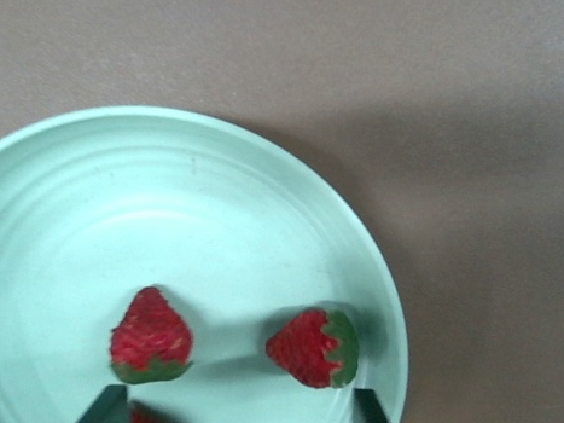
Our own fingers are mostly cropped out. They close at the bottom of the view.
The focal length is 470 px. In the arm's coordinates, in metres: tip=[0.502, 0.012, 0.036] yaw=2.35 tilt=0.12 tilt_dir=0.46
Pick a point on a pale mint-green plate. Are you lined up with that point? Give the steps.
Pale mint-green plate: pixel (92, 206)
Spot straight below the gripper: (248, 372)
Offset right in the image: about -0.060 m
Offset up in the image: about 0.073 m
Image right, in the arm's axes = (cos(yaw), sin(yaw)) = (cos(2.35), sin(2.35)) = (-0.703, 0.711)
Image up, in the arm's axes = (-sin(yaw), cos(yaw)) = (-0.711, -0.703)
Move = offset right * image right + offset up * image up = -0.060 * (-0.703, 0.711) + 0.073 * (-0.711, -0.703) = (-0.010, -0.094) m
Goal = tip + move = (0.502, 0.012) + (-0.010, -0.094) = (0.492, -0.082) m
Distance to move = sqrt((-0.010)^2 + (-0.094)^2) = 0.095 m
Lined up (within 0.02 m)? 0.095 >= 0.02, so no
